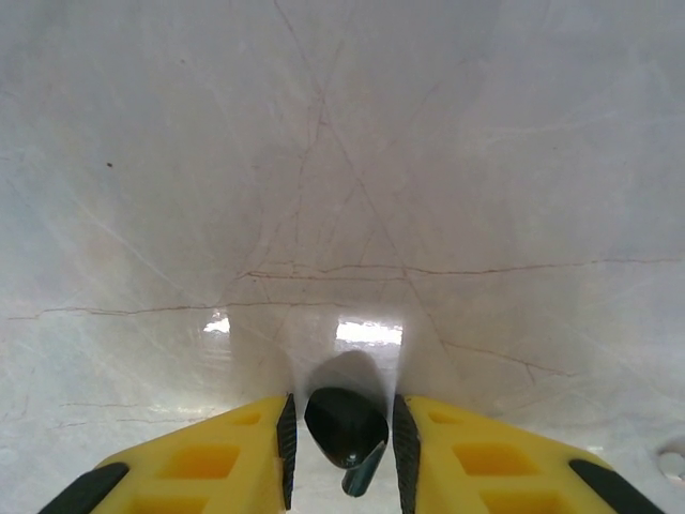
**Question:** How wide should I open the fingers to get around the black earbud? Tell me briefly.
**Answer:** Something like 1.5cm.

